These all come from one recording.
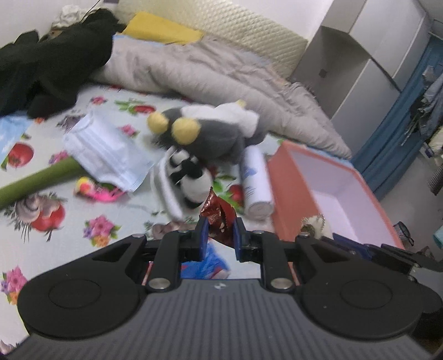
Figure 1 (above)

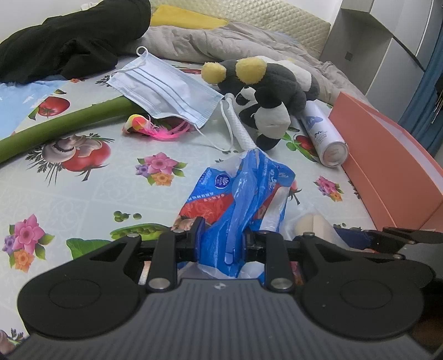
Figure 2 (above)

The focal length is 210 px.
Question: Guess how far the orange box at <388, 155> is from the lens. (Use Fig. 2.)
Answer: Roughly 25.2 centimetres.

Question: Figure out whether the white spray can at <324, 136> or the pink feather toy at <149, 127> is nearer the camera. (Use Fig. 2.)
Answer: The pink feather toy.

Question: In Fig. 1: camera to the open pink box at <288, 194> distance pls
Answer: Roughly 40.8 centimetres.

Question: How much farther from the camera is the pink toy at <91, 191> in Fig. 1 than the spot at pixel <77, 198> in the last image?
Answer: 12.6 centimetres.

